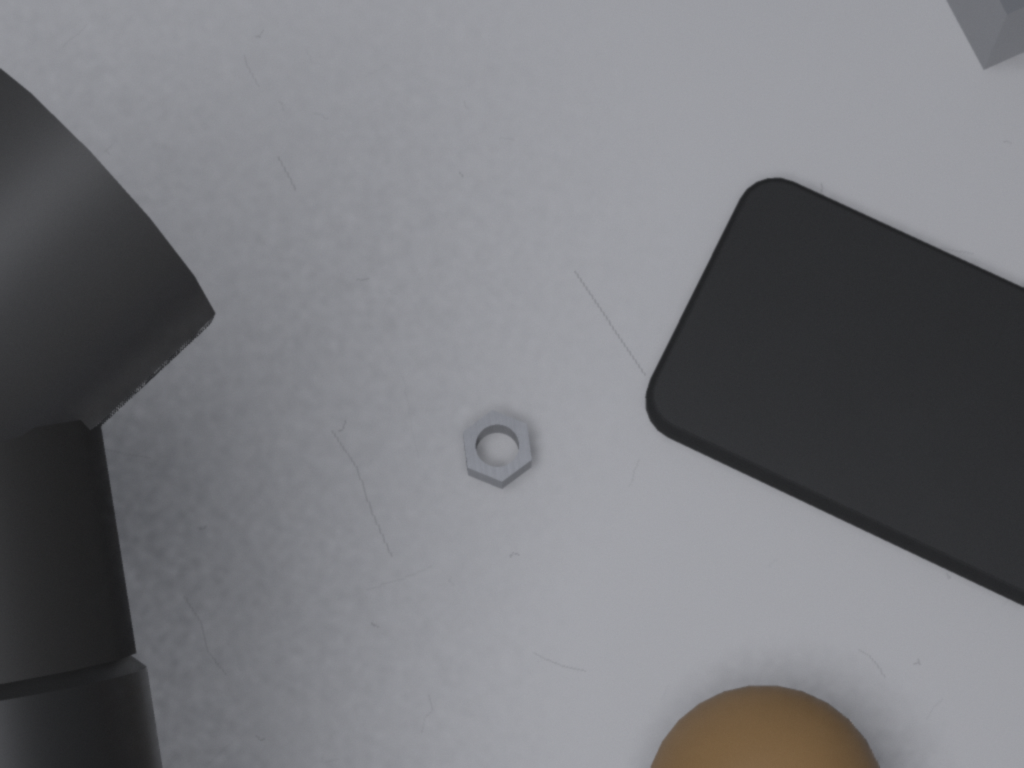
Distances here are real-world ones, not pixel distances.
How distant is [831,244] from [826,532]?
0.073 meters

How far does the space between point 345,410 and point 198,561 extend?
5.3cm

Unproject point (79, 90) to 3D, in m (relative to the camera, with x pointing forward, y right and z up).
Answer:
(0.808, -0.112, 0.076)

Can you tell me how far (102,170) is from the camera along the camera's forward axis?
58.3cm

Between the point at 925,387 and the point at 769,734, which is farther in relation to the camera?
the point at 925,387

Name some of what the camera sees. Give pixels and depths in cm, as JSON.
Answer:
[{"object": "nut", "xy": [491, 427], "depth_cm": 77.8}]

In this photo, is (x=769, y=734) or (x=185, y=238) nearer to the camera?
(x=769, y=734)

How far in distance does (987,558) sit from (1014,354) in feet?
0.174

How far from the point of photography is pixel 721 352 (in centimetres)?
78.2

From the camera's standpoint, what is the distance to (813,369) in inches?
30.74

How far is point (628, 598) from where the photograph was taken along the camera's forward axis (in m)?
0.774

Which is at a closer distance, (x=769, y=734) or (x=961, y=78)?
(x=769, y=734)

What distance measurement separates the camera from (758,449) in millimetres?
775

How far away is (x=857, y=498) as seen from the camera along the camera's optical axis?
77.2 centimetres

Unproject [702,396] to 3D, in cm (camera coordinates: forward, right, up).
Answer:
(77.9, 4.8, -0.3)

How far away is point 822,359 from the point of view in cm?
78.1

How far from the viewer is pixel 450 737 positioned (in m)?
0.764

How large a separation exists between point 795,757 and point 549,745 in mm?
79
